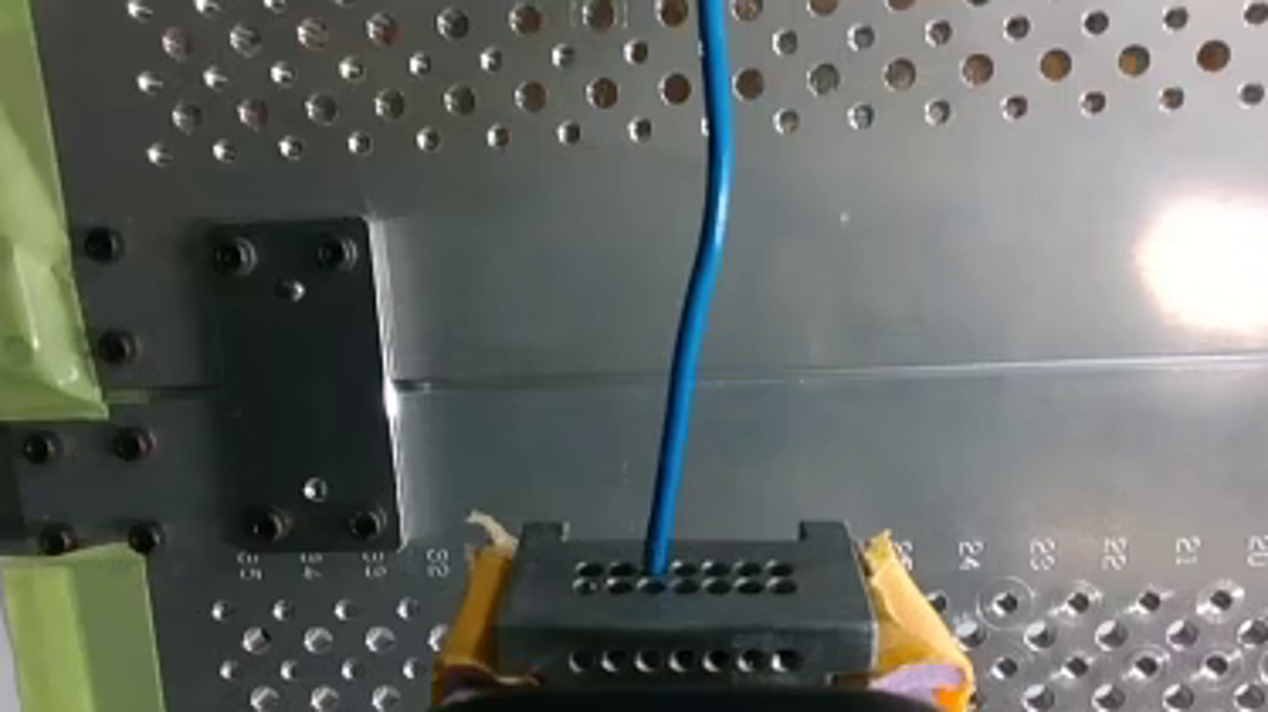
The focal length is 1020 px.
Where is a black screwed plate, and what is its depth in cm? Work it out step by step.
Pixel: (303, 384)
Edge pixels: (280, 222), (312, 549)
Size in the image = sqrt((312 - 280)^2 + (549 - 222)^2) = 329 px
True size ≈ 9.7 cm
Distance = focal length * true size / size in the image = 1020 * 9.7 / 329 = 30.1 cm
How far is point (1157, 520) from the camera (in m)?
0.29
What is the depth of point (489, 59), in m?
0.28
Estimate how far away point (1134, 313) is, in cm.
28.0
